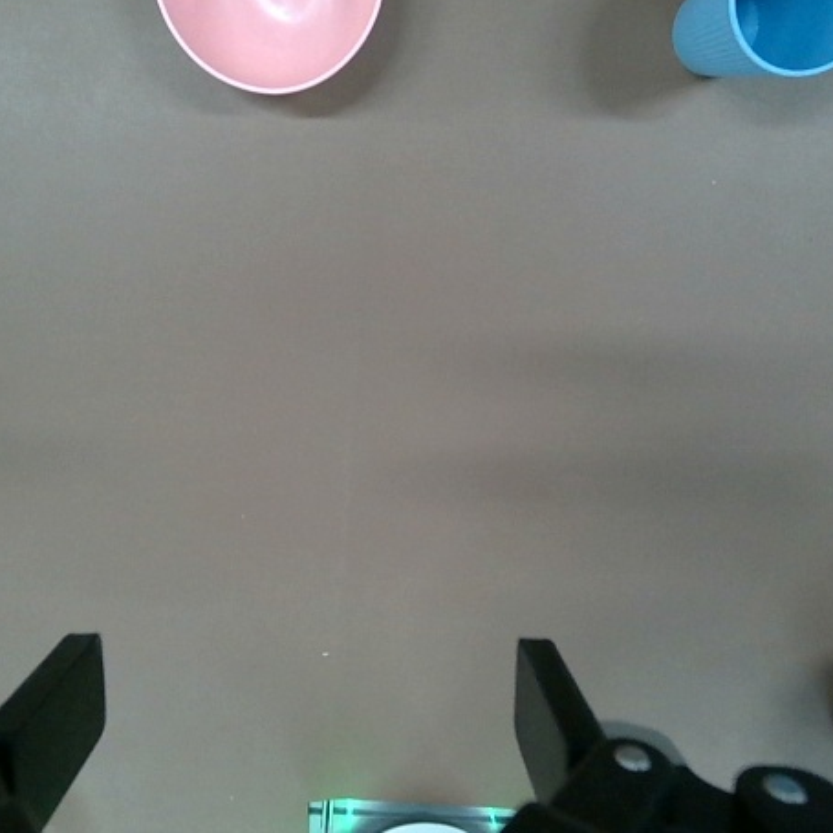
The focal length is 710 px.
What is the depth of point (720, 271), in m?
0.502
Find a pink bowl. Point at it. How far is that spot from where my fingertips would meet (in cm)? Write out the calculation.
Where the fingertips would meet: pixel (316, 654), depth: about 16.4 cm
Pink bowl: pixel (271, 22), depth: about 44.7 cm
Forward = object depth - fingertip depth = 44.7 - 16.4 = 28.3 cm
Right of the fingertips: about -4.7 cm
Down from the fingertips: about -29.7 cm
Total distance = sqrt(forward^2 + right^2 + down^2) = sqrt(28.3^2 + (-4.7)^2 + (-29.7)^2) = 41.3 cm
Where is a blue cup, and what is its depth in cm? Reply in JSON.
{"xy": [771, 13], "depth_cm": 44.1}
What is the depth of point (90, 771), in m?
0.643
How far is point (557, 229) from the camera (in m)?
0.495
